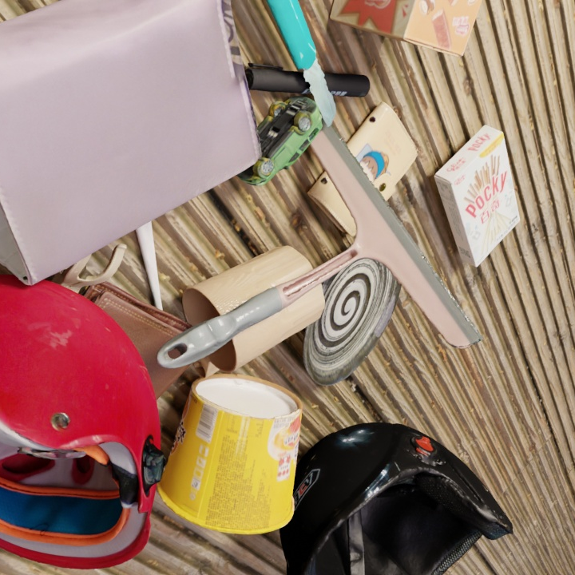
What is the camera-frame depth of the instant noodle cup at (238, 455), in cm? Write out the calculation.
Edge pixels: (229, 374), (229, 534)
Physical span across the line of sight ≈ 15.4 cm
Span in the image = 534 - 374 = 160 px
Focal length ≈ 730 px
Distance from the camera = focal length * physical span / span in the image = 730 * 15.4 / 160 = 70.3 cm
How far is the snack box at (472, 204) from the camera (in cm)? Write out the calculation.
Edge pixels: (488, 125), (473, 266)
Physical span across the line of sight ≈ 16.2 cm
Span in the image = sqrt((488 - 473)^2 + (266 - 125)^2) = 142 px
Distance from the camera = focal length * physical span / span in the image = 730 * 16.2 / 142 = 83.3 cm
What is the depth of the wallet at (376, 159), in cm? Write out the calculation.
Edge pixels: (404, 125), (329, 218)
Physical span across the line of sight ≈ 11.8 cm
Span in the image = sqrt((404 - 329)^2 + (218 - 125)^2) = 119 px
Distance from the camera = focal length * physical span / span in the image = 730 * 11.8 / 119 = 72.4 cm
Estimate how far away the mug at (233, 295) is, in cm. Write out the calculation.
Edge pixels: (187, 322), (309, 261)
Physical span across the line of sight ≈ 12.7 cm
Span in the image = sqrt((309 - 187)^2 + (322 - 261)^2) = 136 px
Distance from the camera = focal length * physical span / span in the image = 730 * 12.7 / 136 = 68.2 cm
